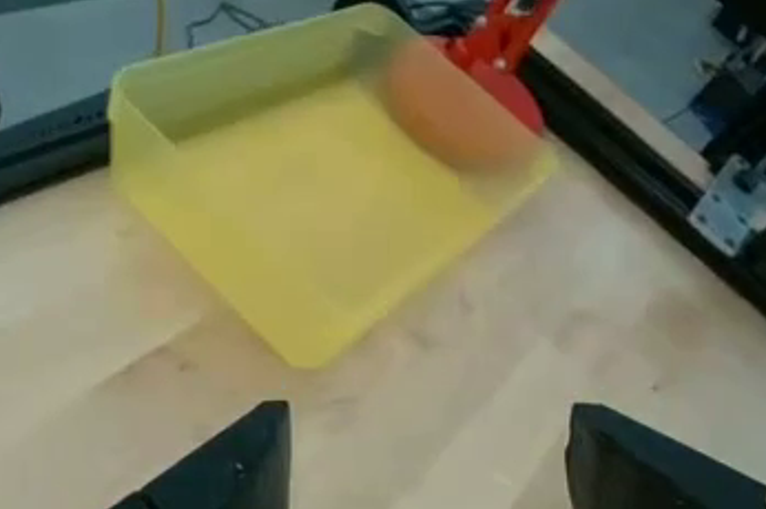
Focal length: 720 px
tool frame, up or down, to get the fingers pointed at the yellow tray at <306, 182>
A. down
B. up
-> A
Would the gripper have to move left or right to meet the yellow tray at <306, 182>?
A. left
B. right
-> A
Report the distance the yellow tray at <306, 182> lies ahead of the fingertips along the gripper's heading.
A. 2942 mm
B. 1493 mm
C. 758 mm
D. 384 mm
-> D
